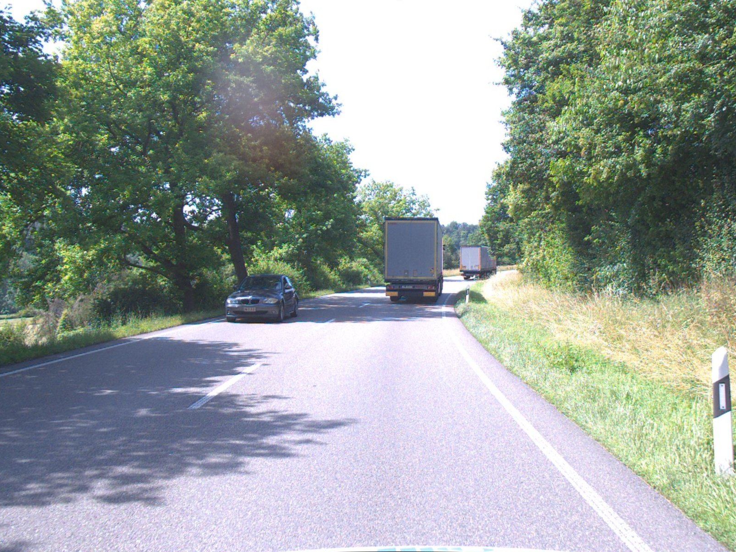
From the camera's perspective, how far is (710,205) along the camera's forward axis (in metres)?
15.1

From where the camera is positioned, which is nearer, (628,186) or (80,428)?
(80,428)

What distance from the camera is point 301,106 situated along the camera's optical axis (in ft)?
93.0

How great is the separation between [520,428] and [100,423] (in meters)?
4.24

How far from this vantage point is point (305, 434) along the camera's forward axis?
23.4 feet

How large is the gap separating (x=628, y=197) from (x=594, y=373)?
409 inches

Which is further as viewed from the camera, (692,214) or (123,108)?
(123,108)

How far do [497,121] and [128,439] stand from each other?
2349 cm

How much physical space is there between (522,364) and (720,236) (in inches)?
251

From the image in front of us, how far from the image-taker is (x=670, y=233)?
18525mm

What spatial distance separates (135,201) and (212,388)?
19.9 metres

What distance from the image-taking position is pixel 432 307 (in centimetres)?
3182

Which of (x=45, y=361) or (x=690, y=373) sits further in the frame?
(x=45, y=361)

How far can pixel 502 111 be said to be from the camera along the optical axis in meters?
28.9

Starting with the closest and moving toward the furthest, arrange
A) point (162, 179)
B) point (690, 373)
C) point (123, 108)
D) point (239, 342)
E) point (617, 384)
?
point (617, 384), point (690, 373), point (239, 342), point (162, 179), point (123, 108)

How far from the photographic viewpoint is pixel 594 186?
19.5 meters

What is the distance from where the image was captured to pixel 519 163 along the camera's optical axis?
26277 mm

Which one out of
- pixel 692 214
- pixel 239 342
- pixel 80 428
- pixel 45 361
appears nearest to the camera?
pixel 80 428

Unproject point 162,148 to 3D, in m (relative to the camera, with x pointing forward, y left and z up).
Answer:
(28.77, 7.88, 4.64)

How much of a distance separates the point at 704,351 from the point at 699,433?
21.6 ft

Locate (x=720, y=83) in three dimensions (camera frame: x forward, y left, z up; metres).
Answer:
(12.51, -6.05, 3.14)

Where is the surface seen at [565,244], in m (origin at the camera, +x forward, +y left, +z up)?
(29.79, -8.00, 1.23)

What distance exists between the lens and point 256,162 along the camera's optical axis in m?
26.6
